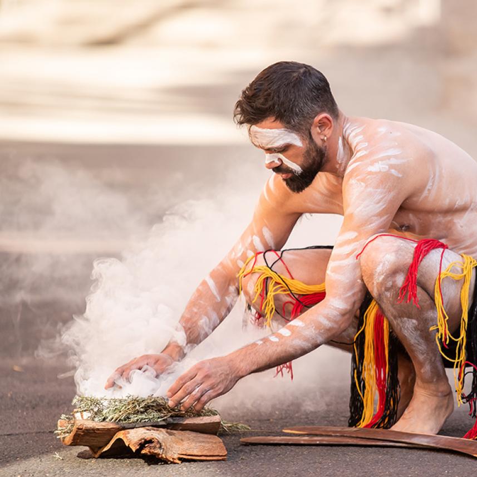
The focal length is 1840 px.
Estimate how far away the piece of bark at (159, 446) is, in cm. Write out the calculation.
Opposite edges: (99, 449), (225, 459)
Physical size ≈ 33.1 cm
Size in pixels = √((225 - 99)² + (459 - 449)²) = 126 px
Distance from the camera = focal length × physical size / size in pixels = 1840 × 33.1 / 126 = 483.4 cm
